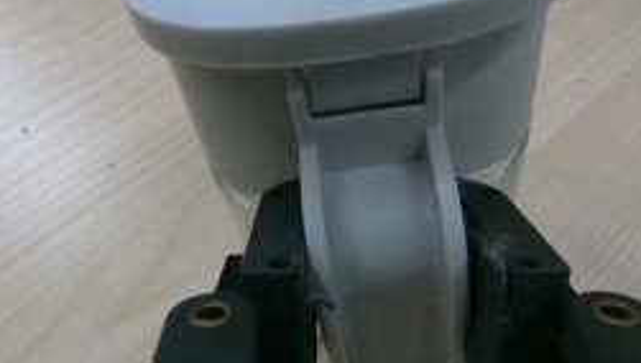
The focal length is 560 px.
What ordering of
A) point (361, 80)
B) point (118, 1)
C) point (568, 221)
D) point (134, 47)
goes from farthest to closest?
point (118, 1) → point (134, 47) → point (568, 221) → point (361, 80)

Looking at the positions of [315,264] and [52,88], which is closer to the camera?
[315,264]

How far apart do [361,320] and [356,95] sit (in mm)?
33

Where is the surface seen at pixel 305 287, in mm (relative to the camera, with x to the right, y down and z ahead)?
(-2, 15, 77)

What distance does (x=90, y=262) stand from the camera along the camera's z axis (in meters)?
0.200

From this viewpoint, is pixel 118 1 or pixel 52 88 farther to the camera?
pixel 118 1

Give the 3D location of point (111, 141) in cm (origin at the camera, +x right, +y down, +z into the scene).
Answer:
(-9.1, -1.7, 24.3)

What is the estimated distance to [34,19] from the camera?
330 mm

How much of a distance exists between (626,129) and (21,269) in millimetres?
227

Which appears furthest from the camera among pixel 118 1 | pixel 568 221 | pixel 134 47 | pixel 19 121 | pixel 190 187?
pixel 118 1

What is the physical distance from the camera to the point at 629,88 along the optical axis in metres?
0.214

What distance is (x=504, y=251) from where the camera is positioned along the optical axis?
75 millimetres

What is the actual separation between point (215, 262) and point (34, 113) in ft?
0.454

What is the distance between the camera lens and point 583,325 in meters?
0.065

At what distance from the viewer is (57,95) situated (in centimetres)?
27.3

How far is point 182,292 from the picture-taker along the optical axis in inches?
7.28

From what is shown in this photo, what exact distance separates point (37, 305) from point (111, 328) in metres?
0.032

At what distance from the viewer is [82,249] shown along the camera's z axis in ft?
0.671

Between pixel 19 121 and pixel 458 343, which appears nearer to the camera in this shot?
pixel 458 343

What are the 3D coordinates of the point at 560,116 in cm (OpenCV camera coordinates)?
(9.2, -2.5, 21.0)

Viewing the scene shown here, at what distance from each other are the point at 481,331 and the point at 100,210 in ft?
0.574

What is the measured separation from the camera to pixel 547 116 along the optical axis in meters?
0.211

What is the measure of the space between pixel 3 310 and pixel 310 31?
175 mm
